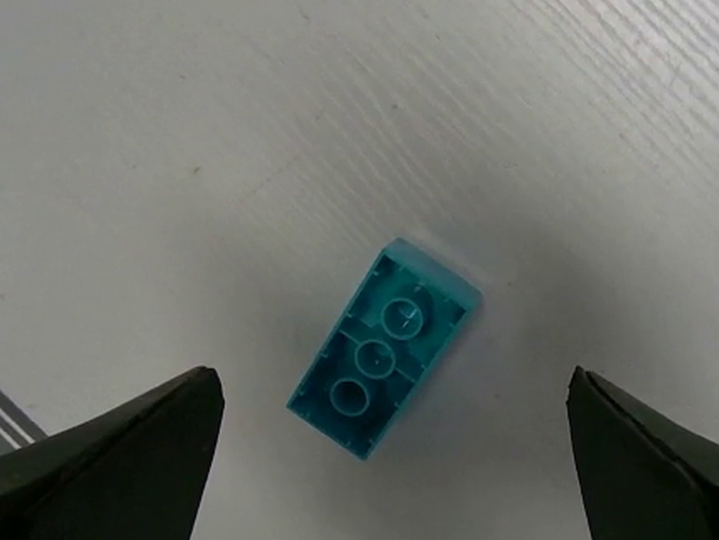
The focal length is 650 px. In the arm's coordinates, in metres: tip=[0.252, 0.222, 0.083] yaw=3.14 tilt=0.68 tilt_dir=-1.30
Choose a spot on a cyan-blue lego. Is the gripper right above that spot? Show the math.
Cyan-blue lego: at (411, 302)
Spot straight below the gripper: (434, 330)
Gap right in the image ≈ -0.007 m
Gap up in the image ≈ 0.009 m
Image right, in the arm's axes = (cos(yaw), sin(yaw)) = (cos(3.14), sin(3.14)) = (-1.000, 0.002)
Image up, in the arm's axes = (-sin(yaw), cos(yaw)) = (-0.002, -1.000)
Move = gap right × image right + gap up × image up = -0.007 × (-1.000, 0.002) + 0.009 × (-0.002, -1.000) = (0.007, -0.009) m
Goal = tip + move = (0.252, 0.222) + (0.007, -0.009) = (0.259, 0.213) m
Distance to move = √(0.007² + (-0.009)²) = 0.011 m
Lined up (within 0.02 m)? 0.011 < 0.02, so yes
